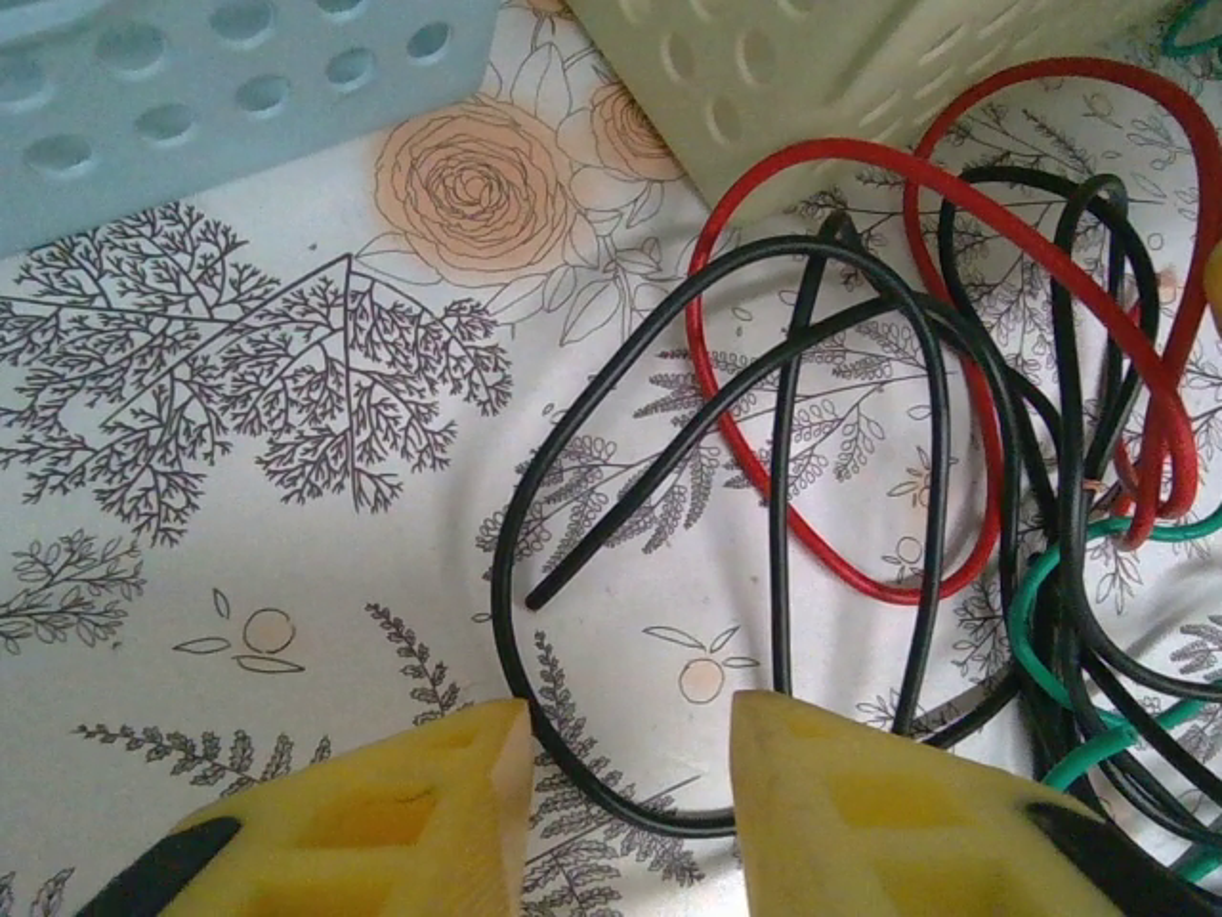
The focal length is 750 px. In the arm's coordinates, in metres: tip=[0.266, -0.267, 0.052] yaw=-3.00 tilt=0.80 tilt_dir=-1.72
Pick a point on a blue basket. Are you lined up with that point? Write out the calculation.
Blue basket: pixel (138, 104)
Going straight down, the gripper lands at: (573, 722)
Offset right in the image ≈ -0.070 m
Offset up in the image ≈ 0.085 m
Image right, in the arm's axes = (cos(yaw), sin(yaw)) = (cos(-3.00), sin(-3.00)) = (-0.990, -0.141)
Image up, in the arm's axes = (-sin(yaw), cos(yaw)) = (0.141, -0.990)
Move = offset right · image right + offset up · image up = -0.070 · (-0.990, -0.141) + 0.085 · (0.141, -0.990) = (0.081, -0.074) m
New position = tip + move = (0.266, -0.267) + (0.081, -0.074) = (0.347, -0.341) m
Length of the move = √(0.081² + (-0.074)²) = 0.110 m
Lined up (within 0.02 m)? 0.110 ≥ 0.02, so no
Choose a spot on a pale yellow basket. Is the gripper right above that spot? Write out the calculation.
Pale yellow basket: pixel (736, 77)
Going straight down, the gripper lands at: (573, 722)
Offset right in the image ≈ 0.020 m
Offset up in the image ≈ 0.106 m
Image right, in the arm's axes = (cos(yaw), sin(yaw)) = (cos(-3.00), sin(-3.00)) = (-0.990, -0.141)
Image up, in the arm's axes = (-sin(yaw), cos(yaw)) = (0.141, -0.990)
Move = offset right · image right + offset up · image up = 0.020 · (-0.990, -0.141) + 0.106 · (0.141, -0.990) = (-0.005, -0.108) m
New position = tip + move = (0.266, -0.267) + (-0.005, -0.108) = (0.261, -0.375) m
Length of the move = √((-0.005)² + (-0.108)²) = 0.108 m
Lined up (within 0.02 m)? 0.108 ≥ 0.02, so no
